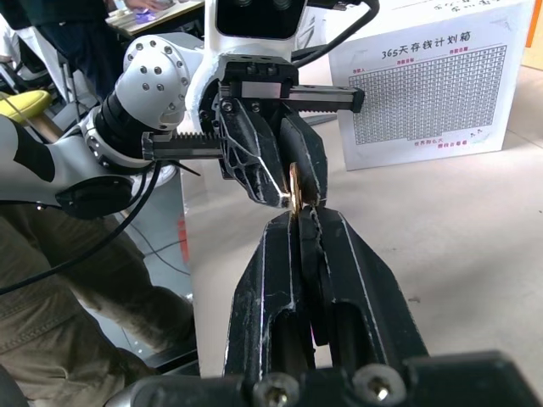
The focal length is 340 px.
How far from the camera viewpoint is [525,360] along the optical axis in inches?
8.26

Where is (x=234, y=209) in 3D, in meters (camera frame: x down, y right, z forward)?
(0.007, -0.035, 0.363)

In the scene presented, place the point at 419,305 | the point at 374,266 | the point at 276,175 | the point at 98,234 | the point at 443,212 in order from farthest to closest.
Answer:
the point at 98,234
the point at 443,212
the point at 419,305
the point at 276,175
the point at 374,266

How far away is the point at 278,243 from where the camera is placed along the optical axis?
0.075m

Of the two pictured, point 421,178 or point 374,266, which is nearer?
point 374,266

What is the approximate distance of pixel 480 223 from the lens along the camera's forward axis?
0.971 ft

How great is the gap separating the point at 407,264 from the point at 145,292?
702 millimetres

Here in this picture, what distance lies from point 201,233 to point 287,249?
0.909 ft

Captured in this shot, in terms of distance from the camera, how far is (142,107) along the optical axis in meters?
0.264

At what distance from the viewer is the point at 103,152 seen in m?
0.301

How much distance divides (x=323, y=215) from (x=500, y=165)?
0.351 meters

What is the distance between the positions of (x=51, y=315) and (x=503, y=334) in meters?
0.588

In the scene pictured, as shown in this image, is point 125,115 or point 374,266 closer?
point 374,266

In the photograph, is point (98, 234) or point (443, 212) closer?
point (443, 212)

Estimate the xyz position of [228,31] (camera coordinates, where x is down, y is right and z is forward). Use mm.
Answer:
(-84, -19, 164)

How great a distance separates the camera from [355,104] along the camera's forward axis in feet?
0.588

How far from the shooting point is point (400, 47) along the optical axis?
0.946 feet

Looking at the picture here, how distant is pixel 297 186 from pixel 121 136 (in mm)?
228

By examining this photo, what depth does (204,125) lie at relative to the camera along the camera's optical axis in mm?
180

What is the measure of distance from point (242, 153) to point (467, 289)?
8.22 inches

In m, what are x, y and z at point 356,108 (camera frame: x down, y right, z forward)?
(-0.051, 0.049, 0.181)

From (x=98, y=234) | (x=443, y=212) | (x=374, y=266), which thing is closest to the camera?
(x=374, y=266)

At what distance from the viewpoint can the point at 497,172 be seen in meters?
0.340
